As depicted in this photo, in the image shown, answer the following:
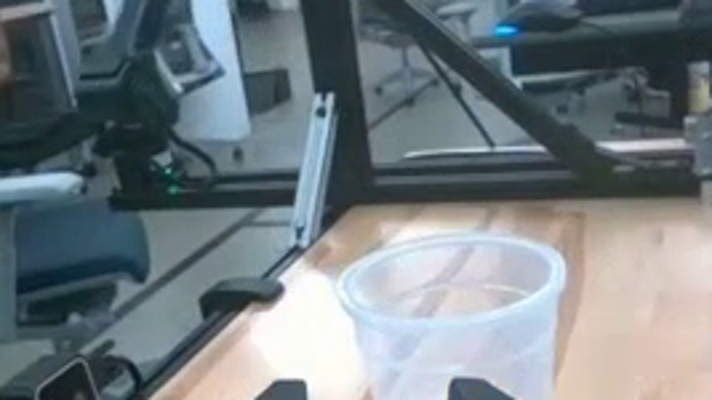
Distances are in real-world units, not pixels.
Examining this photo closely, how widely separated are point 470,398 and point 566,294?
1.622 feet

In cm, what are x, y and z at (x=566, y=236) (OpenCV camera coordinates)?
(16.0, 2.9, 68.1)

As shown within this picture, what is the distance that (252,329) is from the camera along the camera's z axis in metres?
0.588

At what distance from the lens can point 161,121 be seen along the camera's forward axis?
88.7 centimetres

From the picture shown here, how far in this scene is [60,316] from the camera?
171.7 cm

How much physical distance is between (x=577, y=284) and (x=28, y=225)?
4.588 ft

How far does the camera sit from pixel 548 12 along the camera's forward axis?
52.42 inches

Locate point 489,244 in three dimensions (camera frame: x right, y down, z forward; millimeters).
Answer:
(66, 23, 442)

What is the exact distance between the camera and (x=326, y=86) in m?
0.793

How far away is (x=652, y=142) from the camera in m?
0.790

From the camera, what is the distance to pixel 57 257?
1703 millimetres

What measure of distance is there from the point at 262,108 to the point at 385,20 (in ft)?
14.307

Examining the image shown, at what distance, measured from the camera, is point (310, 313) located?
1.971 ft

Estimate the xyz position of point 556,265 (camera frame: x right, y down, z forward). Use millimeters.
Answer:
(89, 30, 395)

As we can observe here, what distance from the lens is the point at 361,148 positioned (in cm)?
81.2

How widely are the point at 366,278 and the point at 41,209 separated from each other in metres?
1.455
